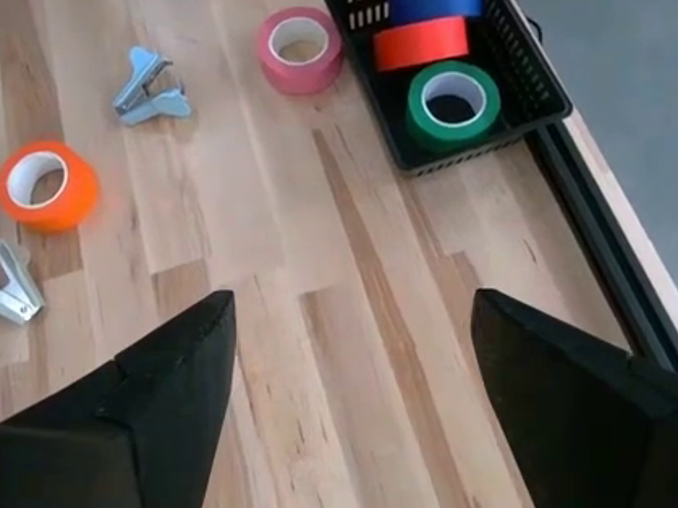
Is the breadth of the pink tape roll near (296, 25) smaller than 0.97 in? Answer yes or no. No.
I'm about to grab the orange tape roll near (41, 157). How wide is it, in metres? 0.065 m.
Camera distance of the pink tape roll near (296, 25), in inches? 15.4 in.
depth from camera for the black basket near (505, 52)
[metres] 0.352 m.
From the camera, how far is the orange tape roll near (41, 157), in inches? 14.4 in.
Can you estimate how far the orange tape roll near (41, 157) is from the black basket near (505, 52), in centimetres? 32.9 cm.
